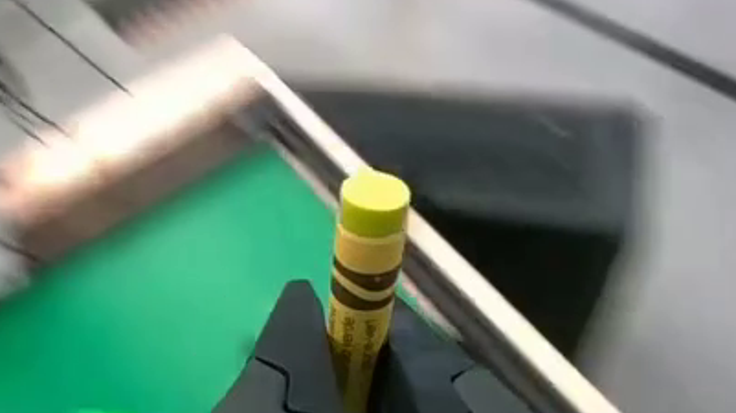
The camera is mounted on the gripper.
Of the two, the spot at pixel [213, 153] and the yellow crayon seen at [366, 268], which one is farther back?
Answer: The spot at pixel [213, 153] is the more distant one.
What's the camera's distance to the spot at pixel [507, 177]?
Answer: Depth: 91.3 cm.
